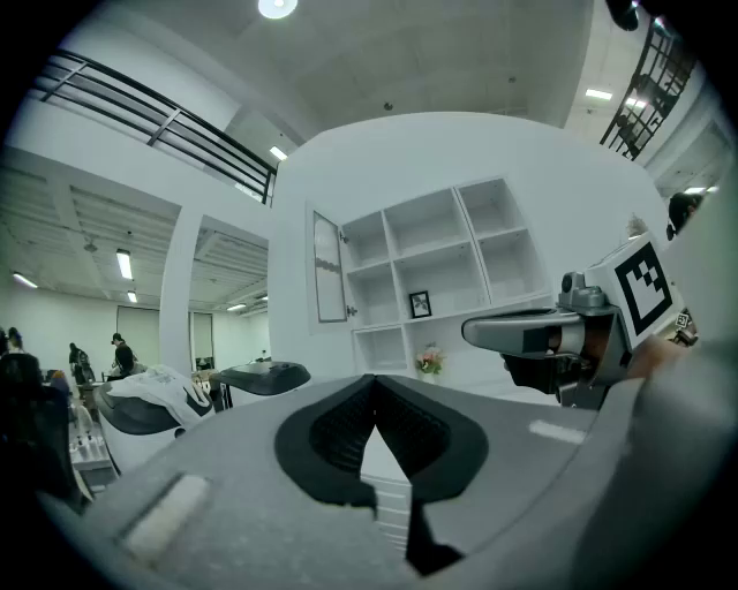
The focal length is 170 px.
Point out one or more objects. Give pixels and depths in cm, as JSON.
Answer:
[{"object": "cabinet door", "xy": [330, 266], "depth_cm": 84.8}]

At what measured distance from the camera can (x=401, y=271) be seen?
1.022m

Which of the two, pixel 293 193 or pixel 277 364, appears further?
pixel 293 193

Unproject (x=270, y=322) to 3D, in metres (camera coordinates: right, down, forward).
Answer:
(-1.014, 0.309, 1.609)

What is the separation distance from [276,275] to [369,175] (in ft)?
4.237

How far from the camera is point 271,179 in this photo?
6.683ft

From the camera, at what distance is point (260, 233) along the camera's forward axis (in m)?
1.666

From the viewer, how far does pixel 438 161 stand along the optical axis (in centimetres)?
103.8

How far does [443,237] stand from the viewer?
99.8 cm

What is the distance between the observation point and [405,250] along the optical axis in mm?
1093

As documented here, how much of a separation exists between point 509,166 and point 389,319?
1316 mm

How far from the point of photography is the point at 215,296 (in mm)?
3805

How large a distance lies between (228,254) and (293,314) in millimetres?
1763

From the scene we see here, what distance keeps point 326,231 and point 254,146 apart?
3.993 m

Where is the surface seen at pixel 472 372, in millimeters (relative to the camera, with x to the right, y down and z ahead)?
(560, 448, 828)

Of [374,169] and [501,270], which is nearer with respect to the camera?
[501,270]

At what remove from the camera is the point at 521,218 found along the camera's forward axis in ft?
2.049
